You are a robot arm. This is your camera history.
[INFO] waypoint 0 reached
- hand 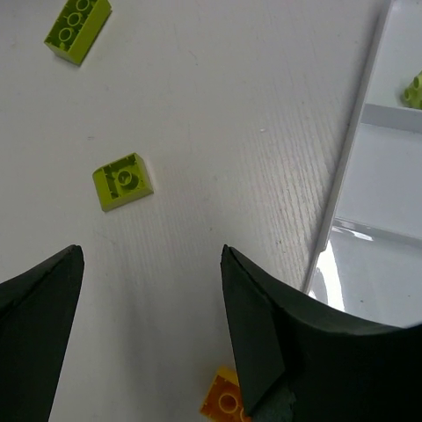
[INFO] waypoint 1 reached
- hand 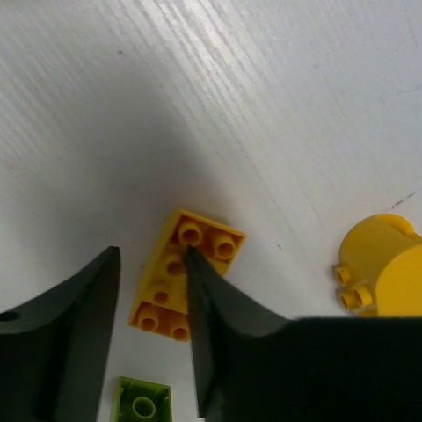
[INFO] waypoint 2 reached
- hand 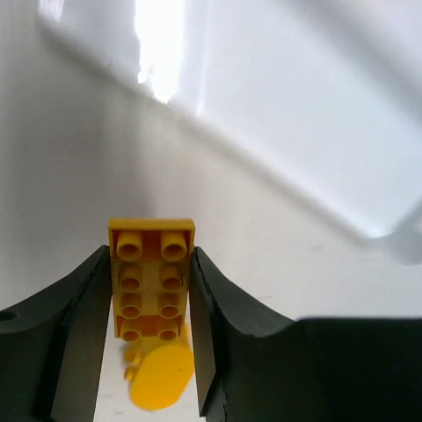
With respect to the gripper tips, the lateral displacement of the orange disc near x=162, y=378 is 0.4 centimetres right.
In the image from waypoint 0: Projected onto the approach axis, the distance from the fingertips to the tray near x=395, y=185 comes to 9.0 centimetres.
